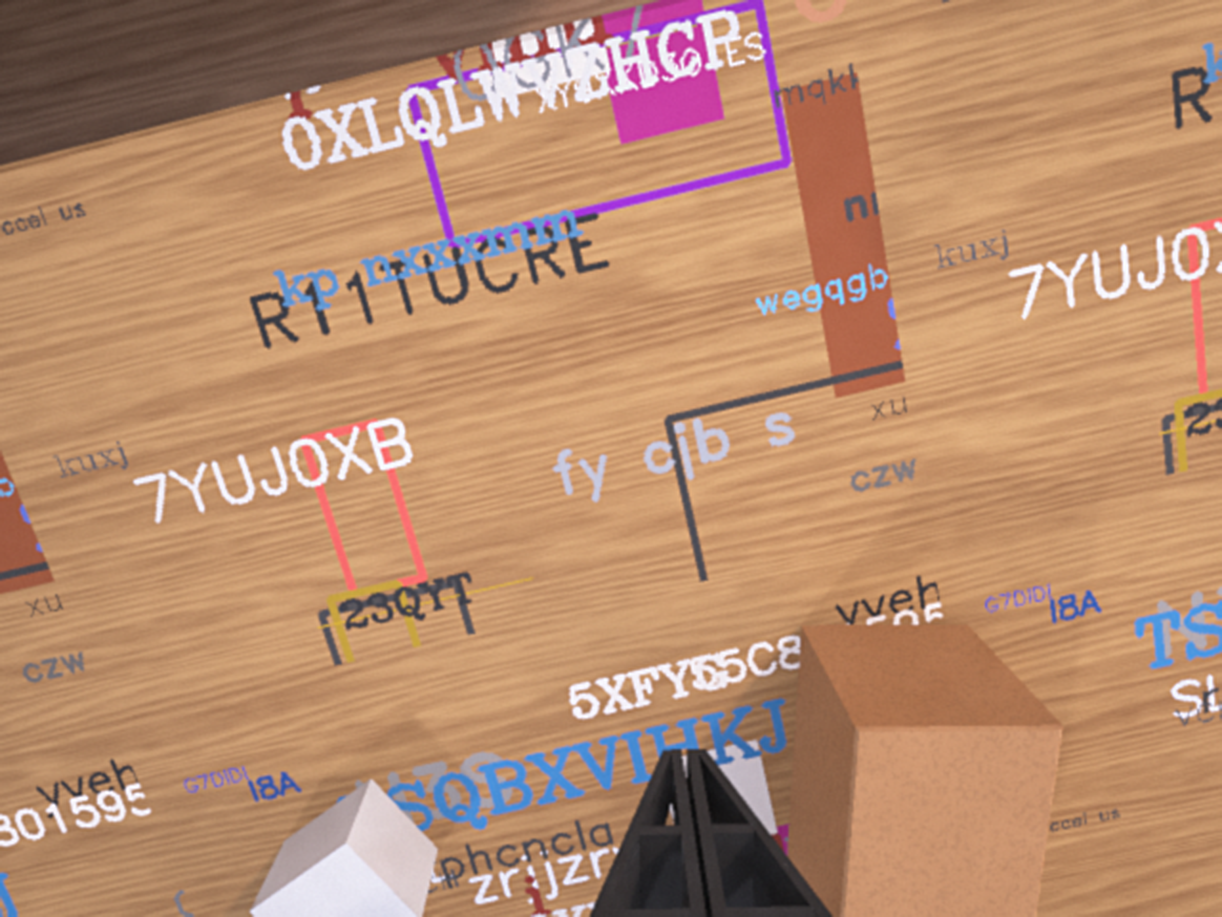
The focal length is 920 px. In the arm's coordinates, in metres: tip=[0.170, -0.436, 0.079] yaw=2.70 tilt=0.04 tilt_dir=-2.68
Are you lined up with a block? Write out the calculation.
Block: at (352, 864)
Spot straight below the gripper: (646, 557)
Gap right in the image ≈ -0.083 m
Gap up in the image ≈ -0.075 m
Image right, in the arm's axes = (cos(yaw), sin(yaw)) = (cos(2.70), sin(2.70)) = (-0.904, 0.427)
Image up, in the arm's axes = (-sin(yaw), cos(yaw)) = (-0.427, -0.904)
Move = gap right × image right + gap up × image up = -0.083 × (-0.904, 0.427) + (-0.075) × (-0.427, -0.904) = (0.107, 0.032) m
Target = tip + move = (0.170, -0.436) + (0.107, 0.032) = (0.277, -0.404) m
Length of the move = √(0.107² + 0.032²) = 0.112 m
Lined up (within 0.02 m)? 0.112 ≥ 0.02, so no
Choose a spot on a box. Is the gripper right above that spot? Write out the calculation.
Box: at (919, 774)
Spot straight below the gripper: (646, 557)
Gap right in the image ≈ 0.060 m
Gap up in the image ≈ -0.035 m
Image right, in the arm's axes = (cos(yaw), sin(yaw)) = (cos(2.70), sin(2.70)) = (-0.904, 0.427)
Image up, in the arm's axes = (-sin(yaw), cos(yaw)) = (-0.427, -0.904)
Move = gap right × image right + gap up × image up = 0.060 × (-0.904, 0.427) + (-0.035) × (-0.427, -0.904) = (-0.039, 0.057) m
Target = tip + move = (0.170, -0.436) + (-0.039, 0.057) = (0.131, -0.379) m
Length of the move = √((-0.039)² + 0.057²) = 0.069 m
Lined up (within 0.02 m)? 0.069 ≥ 0.02, so no
